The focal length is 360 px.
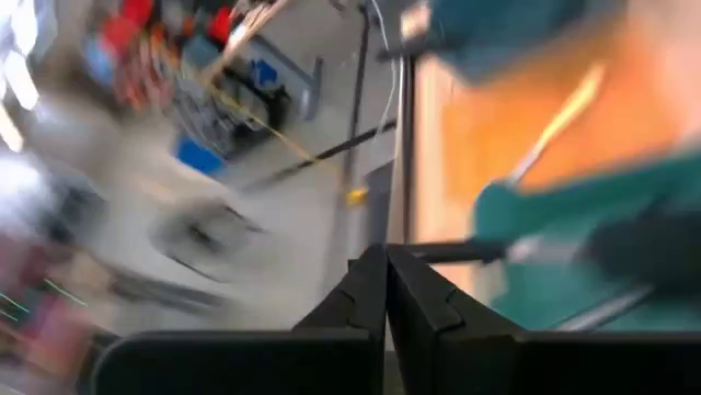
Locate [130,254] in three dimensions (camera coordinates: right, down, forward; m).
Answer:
(-2.233, 0.535, 3.525)

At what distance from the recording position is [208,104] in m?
2.84

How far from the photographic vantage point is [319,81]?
9.379 ft

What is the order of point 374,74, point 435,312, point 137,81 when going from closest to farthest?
1. point 435,312
2. point 374,74
3. point 137,81

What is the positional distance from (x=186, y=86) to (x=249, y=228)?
117.0 centimetres

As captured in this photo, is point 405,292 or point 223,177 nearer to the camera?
point 405,292

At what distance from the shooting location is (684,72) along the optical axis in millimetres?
403

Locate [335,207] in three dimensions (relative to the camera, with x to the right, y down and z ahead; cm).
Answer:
(-10.5, 4.3, 210.8)

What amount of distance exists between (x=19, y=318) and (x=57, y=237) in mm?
968

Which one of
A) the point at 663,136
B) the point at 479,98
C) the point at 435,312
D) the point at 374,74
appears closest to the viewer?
the point at 435,312

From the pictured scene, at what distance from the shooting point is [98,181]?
3759mm

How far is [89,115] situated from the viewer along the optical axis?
3.86m

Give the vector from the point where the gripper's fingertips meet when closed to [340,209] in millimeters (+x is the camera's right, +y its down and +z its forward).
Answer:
(-88, 30, 1969)

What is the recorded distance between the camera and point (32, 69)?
11.659 feet

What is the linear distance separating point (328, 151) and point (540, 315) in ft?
6.80

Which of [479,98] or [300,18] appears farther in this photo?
[300,18]

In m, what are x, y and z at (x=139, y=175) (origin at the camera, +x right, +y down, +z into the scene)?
(-2.375, -0.284, 3.908)

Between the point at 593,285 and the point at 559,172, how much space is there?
15.0 cm

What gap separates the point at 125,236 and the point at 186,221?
1.61 m

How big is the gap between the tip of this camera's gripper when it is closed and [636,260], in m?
0.36

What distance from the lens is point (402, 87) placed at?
0.73 metres

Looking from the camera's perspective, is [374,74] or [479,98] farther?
[374,74]

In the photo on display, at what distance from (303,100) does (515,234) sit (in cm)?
266.2

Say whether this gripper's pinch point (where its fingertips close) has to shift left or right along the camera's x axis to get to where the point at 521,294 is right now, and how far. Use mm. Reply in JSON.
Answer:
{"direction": "right", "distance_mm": 188}

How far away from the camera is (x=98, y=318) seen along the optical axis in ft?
8.86

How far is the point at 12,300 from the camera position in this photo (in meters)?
2.63

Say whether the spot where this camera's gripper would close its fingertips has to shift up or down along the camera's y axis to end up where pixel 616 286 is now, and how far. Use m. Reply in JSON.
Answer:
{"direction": "down", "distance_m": 0.068}
